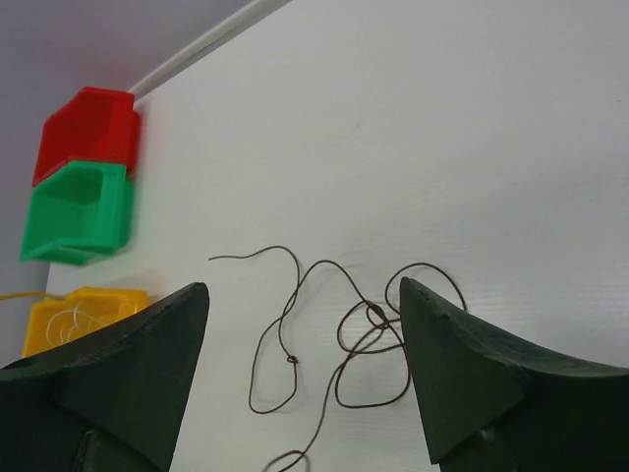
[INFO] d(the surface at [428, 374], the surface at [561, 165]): 19.7 cm
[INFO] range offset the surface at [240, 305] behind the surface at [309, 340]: 5.7 cm
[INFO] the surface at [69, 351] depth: 8.2 cm
